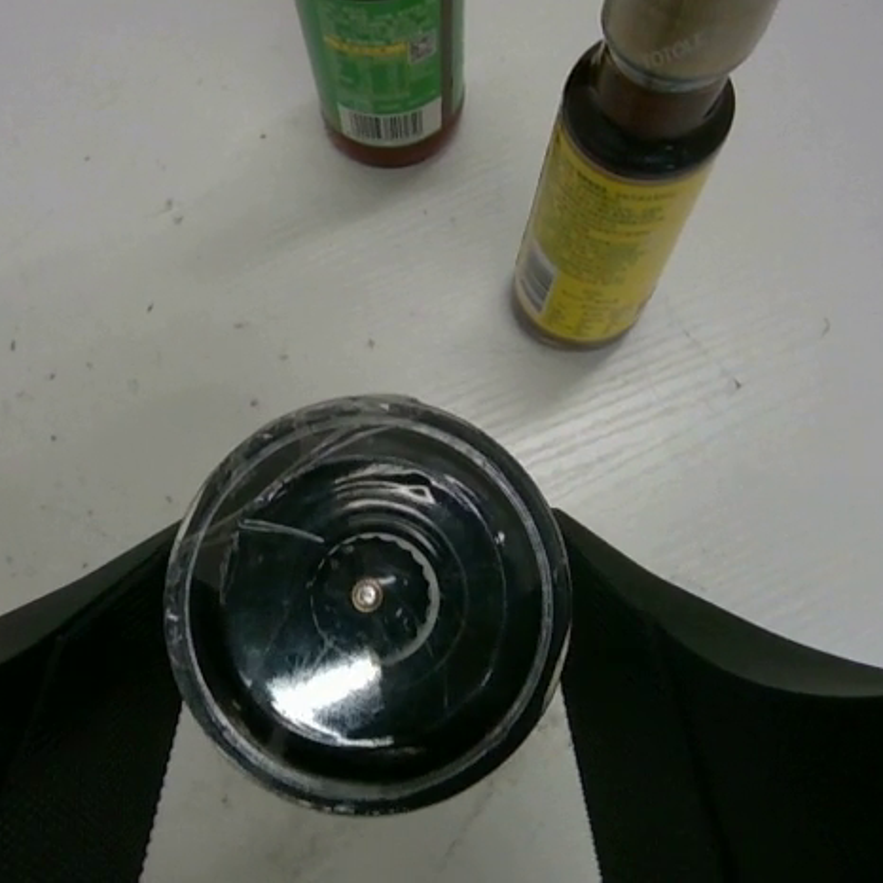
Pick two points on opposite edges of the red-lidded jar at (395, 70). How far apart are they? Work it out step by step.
Physical span ≈ 4.8 cm
Edge pixels: (313, 70), (461, 70)
Apparent span = 461 - 313 = 148 px
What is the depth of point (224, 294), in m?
0.27
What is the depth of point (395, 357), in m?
0.26
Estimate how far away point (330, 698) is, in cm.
10.2
